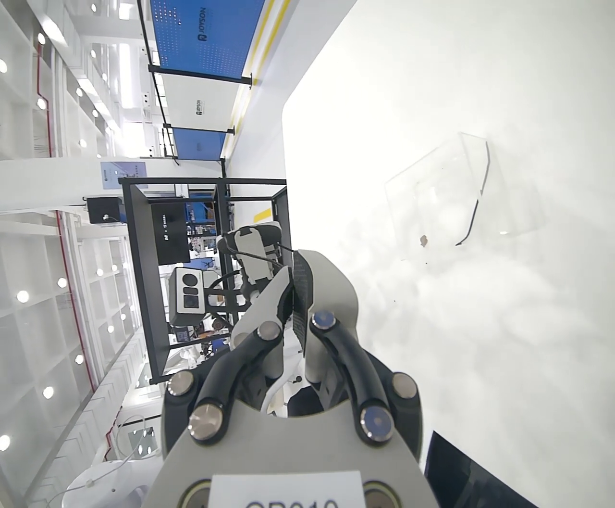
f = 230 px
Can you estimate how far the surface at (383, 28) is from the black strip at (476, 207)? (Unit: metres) 0.272 m or so.
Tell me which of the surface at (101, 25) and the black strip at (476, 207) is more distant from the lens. The surface at (101, 25) sits farther back.
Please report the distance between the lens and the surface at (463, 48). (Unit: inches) Roughly 7.9 in from the viewpoint.
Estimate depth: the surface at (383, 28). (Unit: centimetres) Roughly 28.7 cm from the viewpoint.
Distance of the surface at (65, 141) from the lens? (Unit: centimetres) About 335.8 cm.
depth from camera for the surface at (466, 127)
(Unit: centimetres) It's roughly 21.3 cm from the lens.
